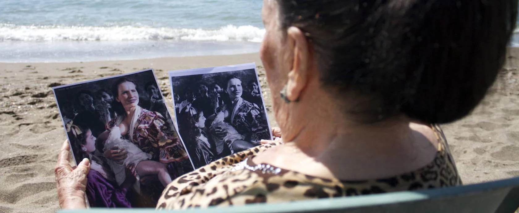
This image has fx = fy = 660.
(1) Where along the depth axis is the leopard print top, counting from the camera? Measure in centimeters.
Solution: 92.0 cm.
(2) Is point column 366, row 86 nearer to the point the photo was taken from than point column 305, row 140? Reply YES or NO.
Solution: YES.
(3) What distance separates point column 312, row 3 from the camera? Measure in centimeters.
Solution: 89.4 cm.
